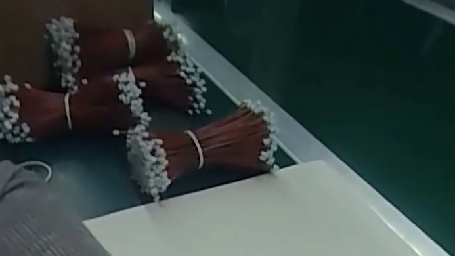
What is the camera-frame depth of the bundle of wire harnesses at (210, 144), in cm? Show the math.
Edges: (131, 167), (275, 131)
Physical span parallel to the image plane ≈ 12.5 cm
Span in pixels = √((275 − 131)² + (167 − 131)²) = 148 px
Focal length ≈ 500 px
Distance from the camera = focal length × physical span ÷ span in pixels = 500 × 12.5 ÷ 148 = 42.2 cm
